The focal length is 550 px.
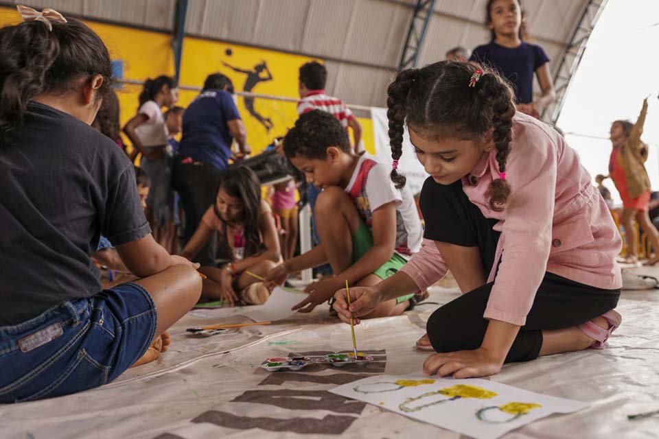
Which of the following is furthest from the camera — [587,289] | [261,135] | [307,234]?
[261,135]

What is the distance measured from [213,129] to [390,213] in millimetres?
1597

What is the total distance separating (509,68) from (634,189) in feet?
8.83

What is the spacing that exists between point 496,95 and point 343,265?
1.08 m

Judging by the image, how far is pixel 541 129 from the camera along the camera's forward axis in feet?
3.81

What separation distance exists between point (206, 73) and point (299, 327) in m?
6.05

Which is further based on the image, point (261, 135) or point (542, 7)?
point (542, 7)

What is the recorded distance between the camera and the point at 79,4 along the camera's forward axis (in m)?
6.32

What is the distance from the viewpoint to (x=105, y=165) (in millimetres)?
1014

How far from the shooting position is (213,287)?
2809mm

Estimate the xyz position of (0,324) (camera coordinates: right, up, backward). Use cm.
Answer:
(-56, -18, -94)

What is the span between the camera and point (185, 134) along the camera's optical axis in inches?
128

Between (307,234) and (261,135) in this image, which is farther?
(261,135)

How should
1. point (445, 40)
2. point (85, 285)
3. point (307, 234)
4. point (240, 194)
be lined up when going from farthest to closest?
point (445, 40) > point (307, 234) > point (240, 194) > point (85, 285)

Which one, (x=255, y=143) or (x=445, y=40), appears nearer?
(x=255, y=143)

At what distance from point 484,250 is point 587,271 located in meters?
0.23

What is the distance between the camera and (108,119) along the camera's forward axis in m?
1.83

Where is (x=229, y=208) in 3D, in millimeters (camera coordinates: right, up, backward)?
(-458, 49, -2537)

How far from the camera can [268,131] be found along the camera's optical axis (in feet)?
24.3

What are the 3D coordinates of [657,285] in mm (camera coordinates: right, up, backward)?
(1496, -299, -2521)

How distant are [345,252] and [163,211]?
1.80 m

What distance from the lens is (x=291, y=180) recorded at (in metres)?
4.15

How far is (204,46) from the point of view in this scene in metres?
7.15
